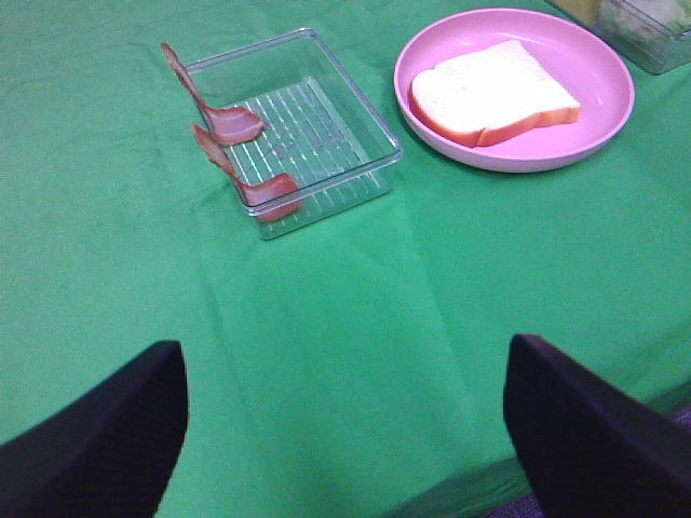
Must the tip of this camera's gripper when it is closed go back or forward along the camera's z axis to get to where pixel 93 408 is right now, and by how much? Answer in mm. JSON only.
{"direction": "back", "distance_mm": 33}

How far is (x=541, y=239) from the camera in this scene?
0.42m

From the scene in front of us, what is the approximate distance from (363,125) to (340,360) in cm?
20.9

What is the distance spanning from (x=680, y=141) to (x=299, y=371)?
0.39 metres

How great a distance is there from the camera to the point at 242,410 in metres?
0.35

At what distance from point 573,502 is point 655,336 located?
1.082 ft

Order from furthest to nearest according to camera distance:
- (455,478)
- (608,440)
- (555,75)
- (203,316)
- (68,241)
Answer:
(555,75)
(68,241)
(203,316)
(455,478)
(608,440)

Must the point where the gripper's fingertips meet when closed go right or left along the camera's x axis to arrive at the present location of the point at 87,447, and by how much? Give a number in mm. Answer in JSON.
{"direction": "left", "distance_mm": 37}

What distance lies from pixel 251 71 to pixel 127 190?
16.3cm

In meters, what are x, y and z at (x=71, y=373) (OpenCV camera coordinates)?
(-0.187, 0.095, 0.370)

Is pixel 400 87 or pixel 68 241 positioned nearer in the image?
pixel 68 241

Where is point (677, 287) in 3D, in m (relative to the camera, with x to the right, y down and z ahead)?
(0.242, 0.038, 0.389)

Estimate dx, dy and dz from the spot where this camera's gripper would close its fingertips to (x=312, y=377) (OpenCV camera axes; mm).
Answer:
(-21, 64, 239)

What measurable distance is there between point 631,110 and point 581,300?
183 millimetres

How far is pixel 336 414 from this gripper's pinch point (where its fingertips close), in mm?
240

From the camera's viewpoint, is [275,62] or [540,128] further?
[275,62]

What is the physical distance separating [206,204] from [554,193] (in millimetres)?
291

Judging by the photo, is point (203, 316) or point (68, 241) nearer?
point (203, 316)

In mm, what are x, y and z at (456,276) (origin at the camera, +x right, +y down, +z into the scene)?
(85, 31, 401)

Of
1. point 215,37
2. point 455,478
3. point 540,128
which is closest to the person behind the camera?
point 455,478

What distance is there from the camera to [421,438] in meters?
0.34

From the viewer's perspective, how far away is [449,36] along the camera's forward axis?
0.55 metres

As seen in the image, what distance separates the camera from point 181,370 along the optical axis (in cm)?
11.8

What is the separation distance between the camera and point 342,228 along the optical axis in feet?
1.42

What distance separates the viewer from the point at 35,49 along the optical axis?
1.949 feet

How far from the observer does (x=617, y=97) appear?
0.48m

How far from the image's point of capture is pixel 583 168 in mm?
458
